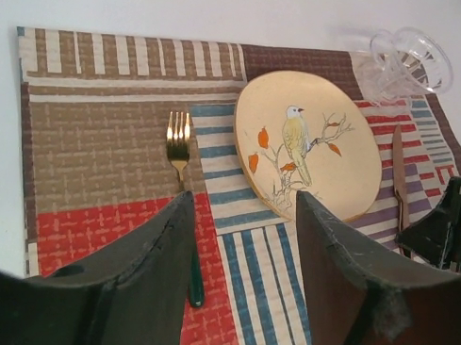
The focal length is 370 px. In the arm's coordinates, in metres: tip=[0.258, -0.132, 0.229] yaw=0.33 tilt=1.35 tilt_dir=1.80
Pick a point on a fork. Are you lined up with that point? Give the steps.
Fork: pixel (178, 126)
Spot straight below the gripper: (151, 274)
Error right in the picture ~ 0.010 m
Error up in the picture ~ 0.151 m
Picture right, in the arm's axes = (cos(yaw), sin(yaw)) = (cos(0.33), sin(0.33)) = (0.946, 0.324)
Picture up, in the arm's axes = (-sin(yaw), cos(yaw)) = (-0.324, 0.946)
Move = error right * picture right + error up * picture up = 0.010 * (0.946, 0.324) + 0.151 * (-0.324, 0.946) = (-0.039, 0.146) m
Target = tip + move = (0.258, -0.132) + (-0.039, 0.146) = (0.219, 0.014) m
Distance to move = sqrt((-0.039)**2 + 0.146**2) = 0.151 m
Lined up (within 0.02 m)? 0.151 >= 0.02, so no
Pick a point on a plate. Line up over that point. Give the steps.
Plate: pixel (304, 138)
Spot straight below the gripper: (151, 274)
Error right in the picture ~ 0.166 m
Error up in the picture ~ 0.168 m
Picture right, in the arm's axes = (cos(yaw), sin(yaw)) = (cos(0.33), sin(0.33)) = (0.946, 0.324)
Picture up, in the arm's axes = (-sin(yaw), cos(yaw)) = (-0.324, 0.946)
Move = error right * picture right + error up * picture up = 0.166 * (0.946, 0.324) + 0.168 * (-0.324, 0.946) = (0.103, 0.213) m
Target = tip + move = (0.258, -0.132) + (0.103, 0.213) = (0.361, 0.081) m
Distance to move = sqrt(0.103**2 + 0.213**2) = 0.237 m
Lined up already (within 0.02 m)? 0.237 >= 0.02, so no
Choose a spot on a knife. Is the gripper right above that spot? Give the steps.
Knife: pixel (401, 192)
Spot straight below the gripper: (151, 274)
Error right in the picture ~ 0.317 m
Error up in the picture ~ 0.120 m
Picture right, in the arm's axes = (cos(yaw), sin(yaw)) = (cos(0.33), sin(0.33)) = (0.946, 0.324)
Picture up, in the arm's axes = (-sin(yaw), cos(yaw)) = (-0.324, 0.946)
Move = error right * picture right + error up * picture up = 0.317 * (0.946, 0.324) + 0.120 * (-0.324, 0.946) = (0.261, 0.216) m
Target = tip + move = (0.258, -0.132) + (0.261, 0.216) = (0.519, 0.084) m
Distance to move = sqrt(0.261**2 + 0.216**2) = 0.339 m
Lined up (within 0.02 m)? 0.339 >= 0.02, so no
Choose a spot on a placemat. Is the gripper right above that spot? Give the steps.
Placemat: pixel (99, 92)
Spot straight below the gripper: (151, 274)
Error right in the picture ~ -0.073 m
Error up in the picture ~ 0.174 m
Picture right, in the arm's axes = (cos(yaw), sin(yaw)) = (cos(0.33), sin(0.33)) = (0.946, 0.324)
Picture up, in the arm's axes = (-sin(yaw), cos(yaw)) = (-0.324, 0.946)
Move = error right * picture right + error up * picture up = -0.073 * (0.946, 0.324) + 0.174 * (-0.324, 0.946) = (-0.125, 0.141) m
Target = tip + move = (0.258, -0.132) + (-0.125, 0.141) = (0.133, 0.009) m
Distance to move = sqrt((-0.125)**2 + 0.141**2) = 0.188 m
Lined up (within 0.02 m)? 0.188 >= 0.02, so no
